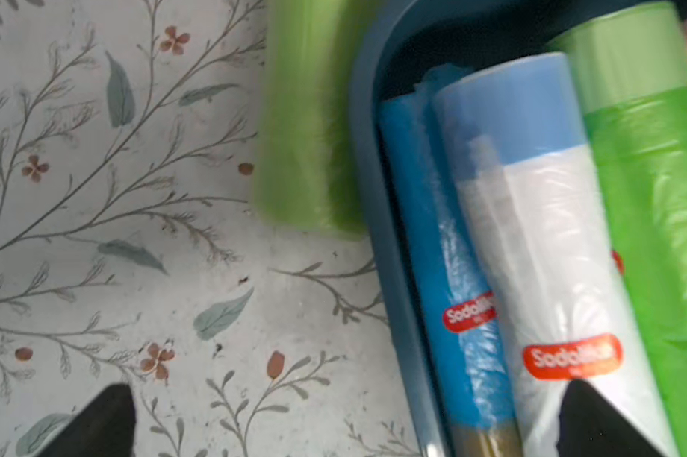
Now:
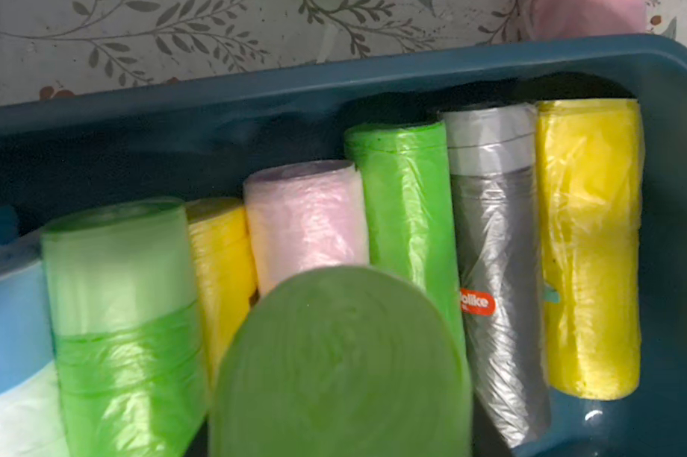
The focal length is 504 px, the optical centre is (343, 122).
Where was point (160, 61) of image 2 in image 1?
out of view
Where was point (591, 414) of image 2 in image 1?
out of view
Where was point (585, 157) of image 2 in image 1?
out of view
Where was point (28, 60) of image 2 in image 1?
out of view
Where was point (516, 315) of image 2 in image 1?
out of view
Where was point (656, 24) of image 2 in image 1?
out of view
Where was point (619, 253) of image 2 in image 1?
out of view
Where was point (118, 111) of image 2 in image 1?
out of view
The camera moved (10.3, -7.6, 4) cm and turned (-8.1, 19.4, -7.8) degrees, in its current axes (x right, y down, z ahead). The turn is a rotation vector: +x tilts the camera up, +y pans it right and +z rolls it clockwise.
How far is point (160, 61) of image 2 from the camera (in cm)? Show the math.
Match in image 1: out of view, so can't triangulate
Depth ≈ 21.4 cm
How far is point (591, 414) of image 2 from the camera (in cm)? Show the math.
Match in image 1: out of view, so can't triangulate
Depth ≈ 29.0 cm
